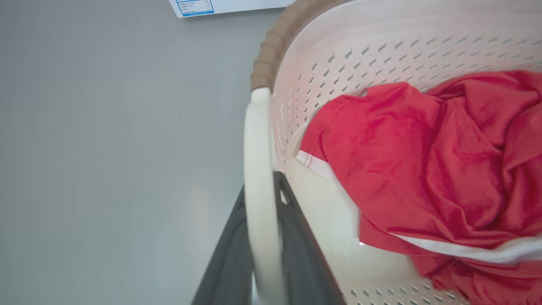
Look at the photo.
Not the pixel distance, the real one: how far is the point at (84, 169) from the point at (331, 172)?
27.5 cm

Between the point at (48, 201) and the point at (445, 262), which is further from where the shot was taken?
the point at (48, 201)

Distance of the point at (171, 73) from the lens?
23.9 cm

